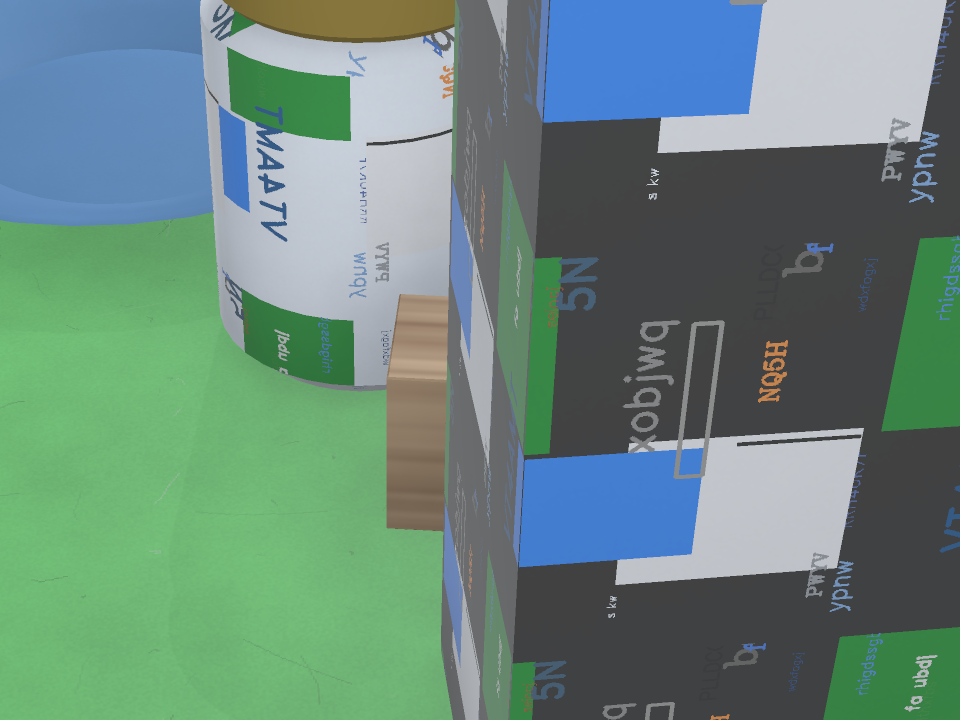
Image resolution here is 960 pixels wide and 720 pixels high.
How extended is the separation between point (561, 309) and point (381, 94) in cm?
15.6

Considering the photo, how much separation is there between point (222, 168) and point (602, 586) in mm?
178

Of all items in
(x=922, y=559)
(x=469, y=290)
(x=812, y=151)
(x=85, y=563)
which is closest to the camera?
(x=812, y=151)

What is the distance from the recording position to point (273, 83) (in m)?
0.361

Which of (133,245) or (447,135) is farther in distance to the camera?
(133,245)

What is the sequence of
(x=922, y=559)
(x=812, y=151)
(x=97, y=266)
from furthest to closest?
(x=97, y=266) > (x=922, y=559) > (x=812, y=151)

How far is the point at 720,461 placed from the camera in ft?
0.753

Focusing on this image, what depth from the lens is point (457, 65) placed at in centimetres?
26.6

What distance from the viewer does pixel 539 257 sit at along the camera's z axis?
0.681 feet

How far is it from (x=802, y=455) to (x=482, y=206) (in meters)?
0.056

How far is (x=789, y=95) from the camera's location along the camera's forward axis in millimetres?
200

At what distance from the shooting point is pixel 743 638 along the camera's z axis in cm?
24.9

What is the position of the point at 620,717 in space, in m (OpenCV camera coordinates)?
(0.020, 0.050, 0.255)

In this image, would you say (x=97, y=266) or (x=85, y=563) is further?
(x=97, y=266)

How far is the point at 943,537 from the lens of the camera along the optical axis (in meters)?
0.243

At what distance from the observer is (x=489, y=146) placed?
0.239 meters

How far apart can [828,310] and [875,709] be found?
7.3 centimetres

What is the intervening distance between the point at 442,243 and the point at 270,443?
0.188 feet

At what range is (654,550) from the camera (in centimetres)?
23.7

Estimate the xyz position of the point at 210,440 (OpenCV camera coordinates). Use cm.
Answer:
(-5.8, 1.7, 39.2)

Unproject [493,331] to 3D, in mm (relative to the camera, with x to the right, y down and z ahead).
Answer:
(2, -4, 245)

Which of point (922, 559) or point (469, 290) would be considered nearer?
point (922, 559)

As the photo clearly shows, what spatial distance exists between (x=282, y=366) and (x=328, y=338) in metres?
0.015
